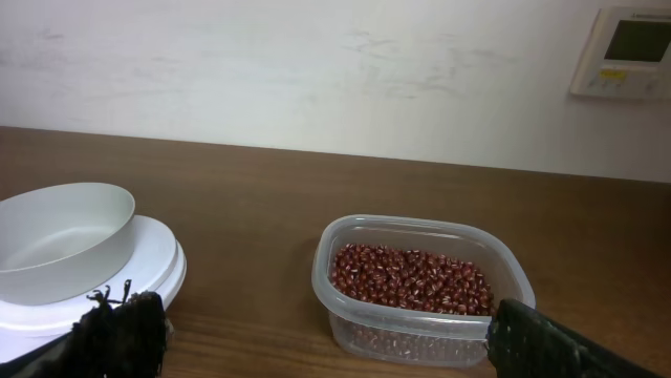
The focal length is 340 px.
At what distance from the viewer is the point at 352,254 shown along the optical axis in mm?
301

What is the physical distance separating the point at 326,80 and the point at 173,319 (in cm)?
42.4

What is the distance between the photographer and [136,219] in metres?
0.345

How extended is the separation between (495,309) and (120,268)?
307 mm

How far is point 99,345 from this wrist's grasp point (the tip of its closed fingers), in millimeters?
54

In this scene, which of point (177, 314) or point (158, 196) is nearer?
point (177, 314)

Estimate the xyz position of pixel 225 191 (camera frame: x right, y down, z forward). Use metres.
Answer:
(-0.154, 0.005, 0.490)

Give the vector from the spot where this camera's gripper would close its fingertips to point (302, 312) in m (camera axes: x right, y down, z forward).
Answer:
(-0.027, 0.078, 0.215)

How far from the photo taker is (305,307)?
0.315 meters

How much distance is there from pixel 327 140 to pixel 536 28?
14.44 inches

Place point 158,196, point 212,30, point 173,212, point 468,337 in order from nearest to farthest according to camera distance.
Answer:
point 468,337
point 173,212
point 158,196
point 212,30

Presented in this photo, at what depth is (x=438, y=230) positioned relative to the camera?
31.0cm

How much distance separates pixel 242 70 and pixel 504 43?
16.59 inches

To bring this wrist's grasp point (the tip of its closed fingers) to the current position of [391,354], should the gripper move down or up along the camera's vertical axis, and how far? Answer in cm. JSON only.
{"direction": "down", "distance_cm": 9.3}

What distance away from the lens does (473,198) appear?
1.676ft

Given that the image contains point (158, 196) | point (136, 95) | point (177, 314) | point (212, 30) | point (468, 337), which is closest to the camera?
point (468, 337)

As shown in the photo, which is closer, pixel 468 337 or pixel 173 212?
pixel 468 337

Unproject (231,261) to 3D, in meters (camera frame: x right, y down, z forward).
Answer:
(-0.108, 0.078, 0.362)

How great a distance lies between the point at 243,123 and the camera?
2.029ft

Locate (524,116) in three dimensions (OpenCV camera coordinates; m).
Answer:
(0.321, -0.121, 0.566)

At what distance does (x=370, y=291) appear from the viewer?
26.7cm

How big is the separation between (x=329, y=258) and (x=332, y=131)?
1.212 ft

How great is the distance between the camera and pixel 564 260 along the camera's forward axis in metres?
0.393

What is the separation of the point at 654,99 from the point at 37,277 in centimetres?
79.7

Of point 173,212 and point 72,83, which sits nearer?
point 173,212

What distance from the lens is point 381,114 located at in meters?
0.589

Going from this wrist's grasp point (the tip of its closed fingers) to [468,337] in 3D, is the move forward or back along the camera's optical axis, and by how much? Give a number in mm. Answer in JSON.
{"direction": "forward", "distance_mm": 122}
